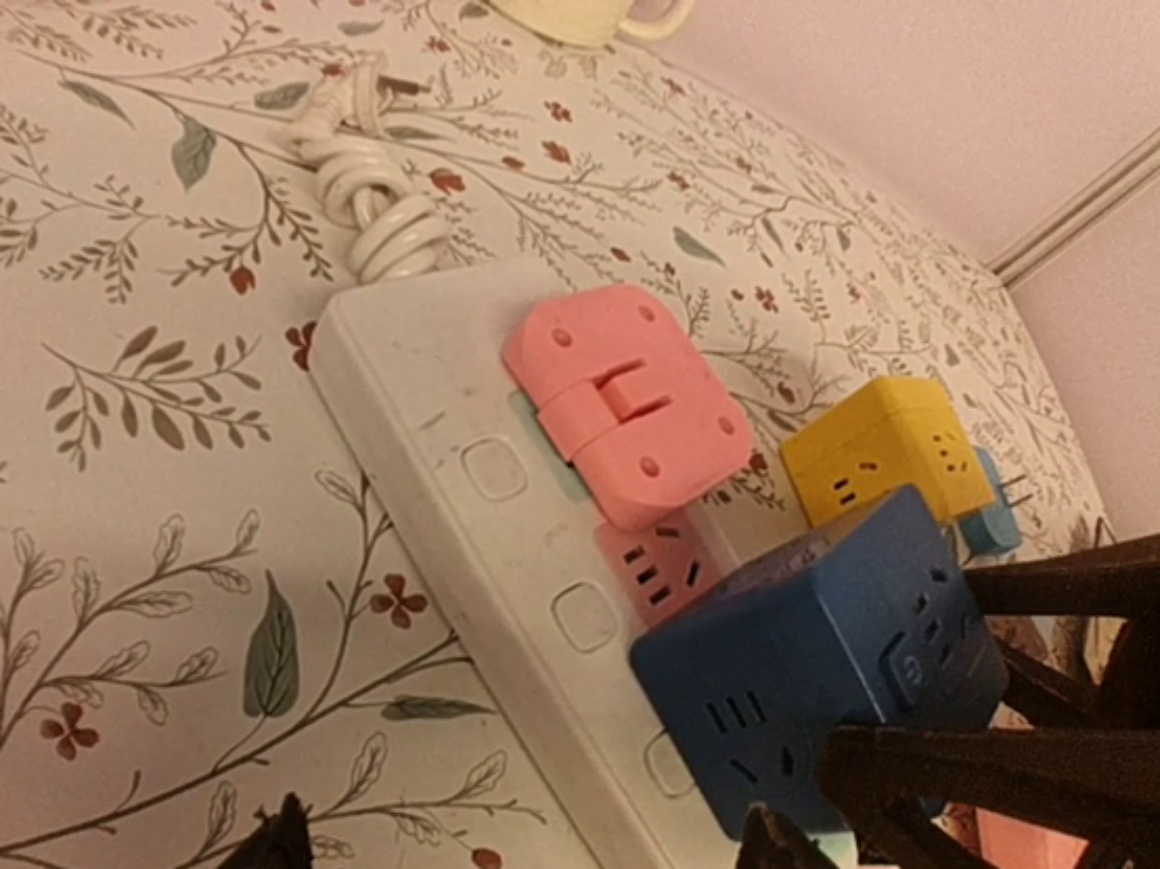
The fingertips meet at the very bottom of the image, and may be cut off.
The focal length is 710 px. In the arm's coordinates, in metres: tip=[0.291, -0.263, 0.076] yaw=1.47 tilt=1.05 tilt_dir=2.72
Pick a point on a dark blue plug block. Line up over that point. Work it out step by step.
Dark blue plug block: pixel (855, 622)
Spot straight below the gripper: (380, 853)
Offset right in the image: about 0.058 m
Offset up in the image: about 0.038 m
Image right, in the arm's axes = (cos(yaw), sin(yaw)) = (cos(1.47), sin(1.47)) = (0.101, 0.995)
Image up, in the arm's axes = (-sin(yaw), cos(yaw)) = (-0.995, 0.101)
Move = offset right * image right + offset up * image up = 0.058 * (0.101, 0.995) + 0.038 * (-0.995, 0.101) = (-0.032, 0.062) m
Target = tip + move = (0.291, -0.263) + (-0.032, 0.062) = (0.259, -0.201) m
Distance to move = sqrt((-0.032)^2 + 0.062^2) = 0.070 m
Lined up already (within 0.02 m)? 0.070 >= 0.02, so no
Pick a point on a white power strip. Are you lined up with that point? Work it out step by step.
White power strip: pixel (497, 524)
Spot straight below the gripper: (380, 853)
Offset right in the image: about 0.014 m
Offset up in the image: about 0.075 m
Image right, in the arm's axes = (cos(yaw), sin(yaw)) = (cos(1.47), sin(1.47)) = (0.101, 0.995)
Image up, in the arm's axes = (-sin(yaw), cos(yaw)) = (-0.995, 0.101)
Move = offset right * image right + offset up * image up = 0.014 * (0.101, 0.995) + 0.075 * (-0.995, 0.101) = (-0.073, 0.022) m
Target = tip + move = (0.291, -0.263) + (-0.073, 0.022) = (0.218, -0.241) m
Distance to move = sqrt((-0.073)^2 + 0.022^2) = 0.076 m
Lined up (within 0.02 m)? 0.076 >= 0.02, so no
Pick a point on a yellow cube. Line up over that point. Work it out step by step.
Yellow cube: pixel (893, 434)
Spot straight below the gripper: (380, 853)
Offset right in the image: about 0.157 m
Offset up in the image: about 0.134 m
Image right, in the arm's axes = (cos(yaw), sin(yaw)) = (cos(1.47), sin(1.47)) = (0.101, 0.995)
Image up, in the arm's axes = (-sin(yaw), cos(yaw)) = (-0.995, 0.101)
Move = offset right * image right + offset up * image up = 0.157 * (0.101, 0.995) + 0.134 * (-0.995, 0.101) = (-0.117, 0.170) m
Target = tip + move = (0.291, -0.263) + (-0.117, 0.170) = (0.174, -0.093) m
Distance to move = sqrt((-0.117)^2 + 0.170^2) = 0.206 m
Lined up already (within 0.02 m)? 0.206 >= 0.02, so no
